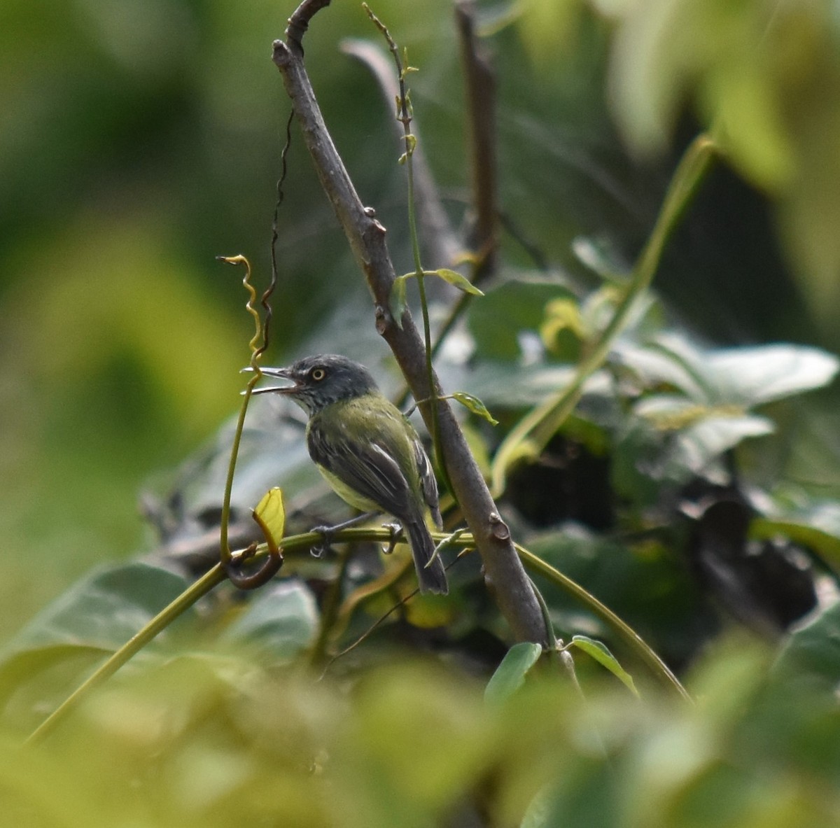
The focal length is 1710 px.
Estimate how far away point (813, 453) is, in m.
1.063
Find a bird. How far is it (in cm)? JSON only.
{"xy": [367, 451], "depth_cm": 72.8}
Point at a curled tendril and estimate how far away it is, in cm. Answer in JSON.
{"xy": [234, 452], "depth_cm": 56.7}
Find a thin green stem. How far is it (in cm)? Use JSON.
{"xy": [344, 537], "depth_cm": 58.1}
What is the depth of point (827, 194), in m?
1.064
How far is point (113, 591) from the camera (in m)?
0.757
